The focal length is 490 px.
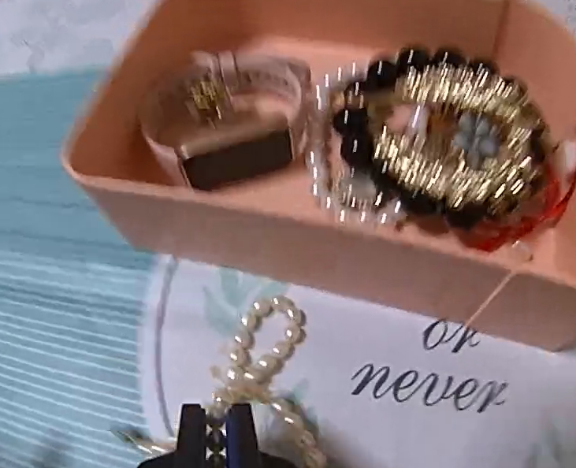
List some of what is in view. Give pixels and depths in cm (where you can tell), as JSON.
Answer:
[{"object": "pearl necklace", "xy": [265, 353]}, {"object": "pink tray", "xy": [378, 247], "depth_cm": 12.8}]

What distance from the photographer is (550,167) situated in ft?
0.529

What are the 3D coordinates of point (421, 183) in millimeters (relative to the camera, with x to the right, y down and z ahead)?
(45, -17, 158)

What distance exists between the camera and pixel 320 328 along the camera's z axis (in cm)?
15.8

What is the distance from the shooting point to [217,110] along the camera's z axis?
19.6 cm

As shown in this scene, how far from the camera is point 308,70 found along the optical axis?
0.196 m

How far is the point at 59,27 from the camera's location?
259 mm

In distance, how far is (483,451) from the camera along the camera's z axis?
135 mm

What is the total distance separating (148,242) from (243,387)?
6.3 cm

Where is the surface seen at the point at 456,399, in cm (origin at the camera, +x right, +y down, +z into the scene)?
(5.6, 5.2, 14.4)

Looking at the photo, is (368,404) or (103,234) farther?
(103,234)

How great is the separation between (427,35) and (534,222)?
3.76 inches

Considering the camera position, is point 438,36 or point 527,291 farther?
point 438,36

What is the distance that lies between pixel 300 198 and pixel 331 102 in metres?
0.046

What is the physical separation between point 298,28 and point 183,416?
183 millimetres

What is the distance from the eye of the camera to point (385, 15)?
0.651 ft

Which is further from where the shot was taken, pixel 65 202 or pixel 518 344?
pixel 65 202

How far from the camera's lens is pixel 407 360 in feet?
0.497
